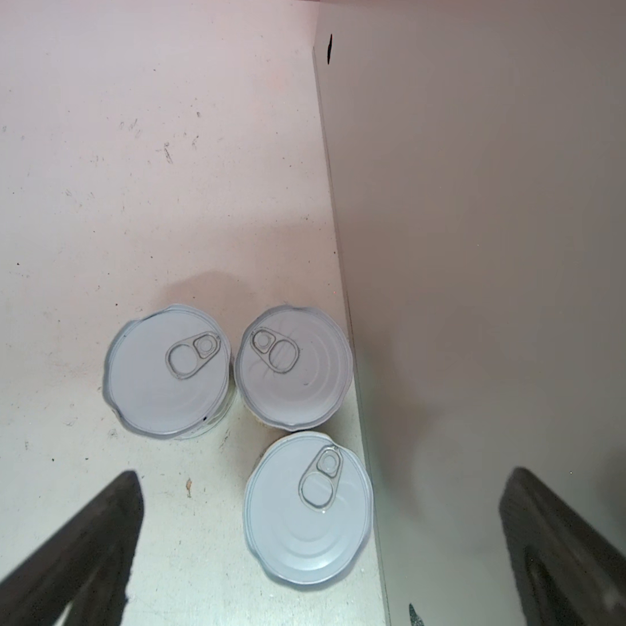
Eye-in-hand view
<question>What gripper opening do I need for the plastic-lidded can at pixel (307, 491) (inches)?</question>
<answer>roughly 2.9 in</answer>
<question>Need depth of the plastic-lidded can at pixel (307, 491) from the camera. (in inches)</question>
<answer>roughly 8.7 in</answer>
